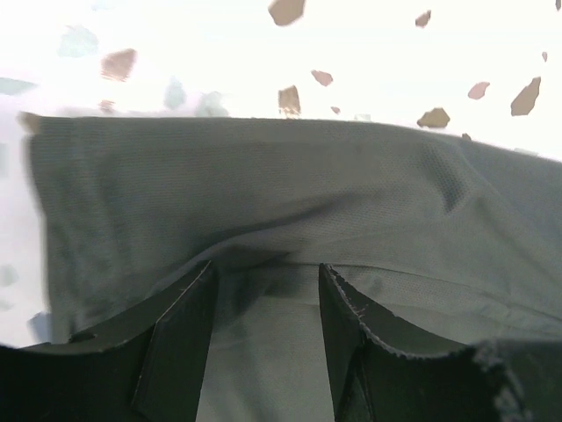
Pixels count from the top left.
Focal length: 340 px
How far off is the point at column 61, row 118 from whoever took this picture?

about 134 millimetres

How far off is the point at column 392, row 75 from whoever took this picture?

about 166 millimetres

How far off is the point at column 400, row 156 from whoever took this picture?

about 167 millimetres

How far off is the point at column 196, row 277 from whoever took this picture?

about 119 millimetres

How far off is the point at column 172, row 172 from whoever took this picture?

about 146 millimetres

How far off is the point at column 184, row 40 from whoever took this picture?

about 141 millimetres

